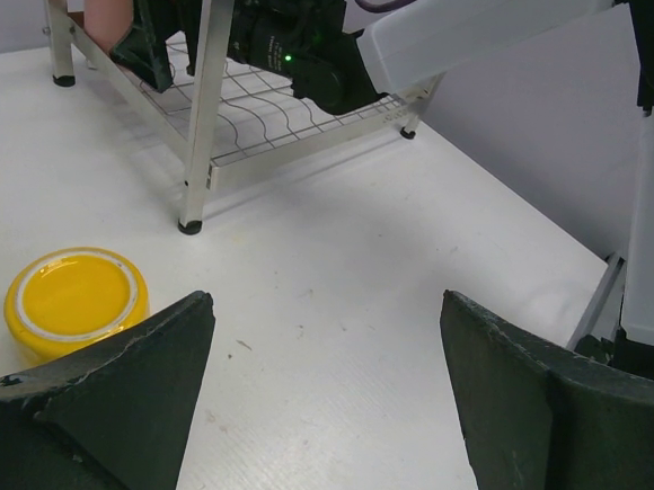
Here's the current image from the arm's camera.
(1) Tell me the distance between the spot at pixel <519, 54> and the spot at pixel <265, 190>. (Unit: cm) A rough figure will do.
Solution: Roughly 42 centimetres.
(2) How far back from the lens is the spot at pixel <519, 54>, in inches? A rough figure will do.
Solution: Its depth is about 25 inches.
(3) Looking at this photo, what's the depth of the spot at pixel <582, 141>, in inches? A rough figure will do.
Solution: About 24 inches from the camera.
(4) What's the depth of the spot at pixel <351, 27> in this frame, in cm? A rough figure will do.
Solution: Estimated at 76 centimetres.
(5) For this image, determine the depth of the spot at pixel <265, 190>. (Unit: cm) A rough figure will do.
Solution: Its depth is about 51 centimetres.
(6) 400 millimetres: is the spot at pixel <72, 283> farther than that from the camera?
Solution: no
